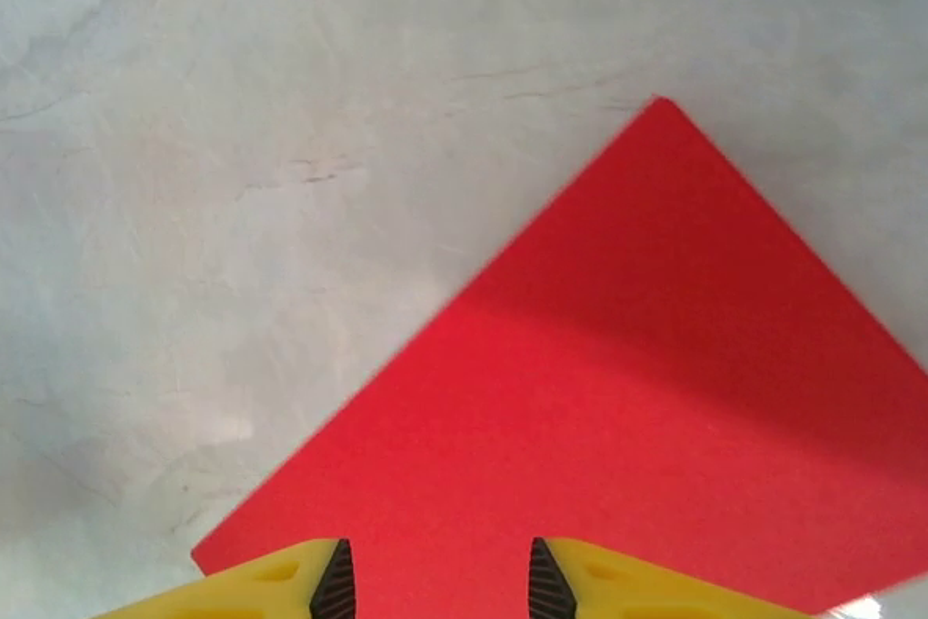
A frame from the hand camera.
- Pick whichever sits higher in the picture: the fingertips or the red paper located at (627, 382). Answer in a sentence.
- The red paper located at (627, 382) is higher in the picture.
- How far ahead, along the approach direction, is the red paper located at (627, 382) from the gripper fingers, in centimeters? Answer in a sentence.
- The forward distance from the fingertips along the gripper's pointing direction to the red paper located at (627, 382) is 4.4 centimeters.
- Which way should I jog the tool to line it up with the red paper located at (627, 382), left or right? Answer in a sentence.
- To bring the tool in line with the red paper located at (627, 382), nudge it right.
